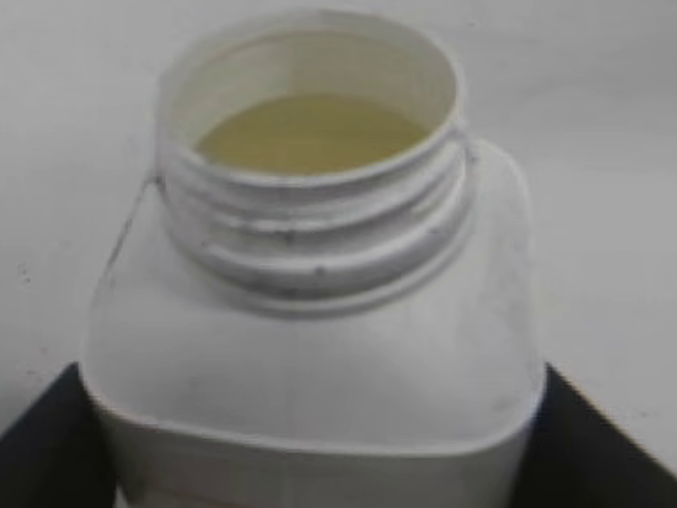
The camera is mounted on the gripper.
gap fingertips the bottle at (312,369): 0.9 in
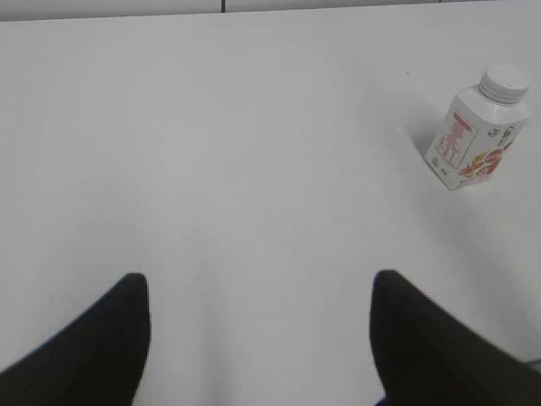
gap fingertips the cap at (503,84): 15.2 in
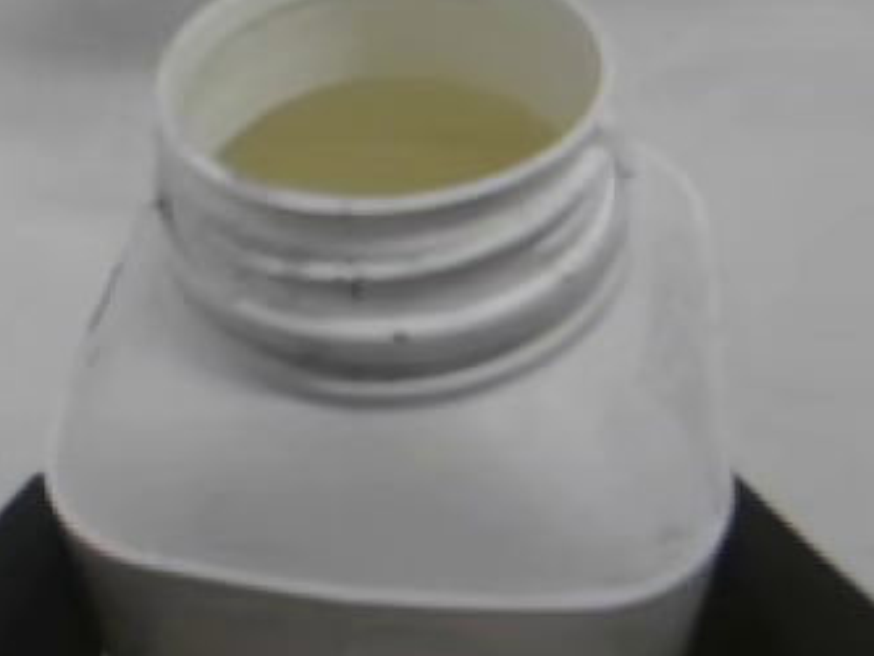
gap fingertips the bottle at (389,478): 0.9 in
